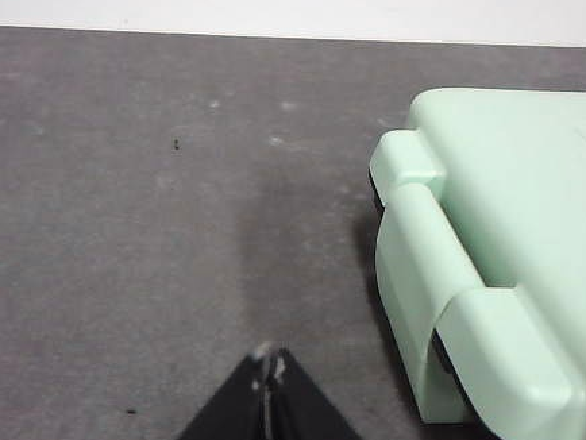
What's the range from the camera to the spot at (436,320) in inches? Answer in JSON. -> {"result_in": 8.7}
So how far away from us is the spot at (482,298) in this picture in inches? Answer in JSON. -> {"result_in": 8.2}
Find the distance between the spot at (471,433) and the camera. In inches, please. Answer in JSON. -> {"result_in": 10.1}
What distance separates the spot at (363,114) from the camera in inches? Answer in JSON. -> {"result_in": 20.8}
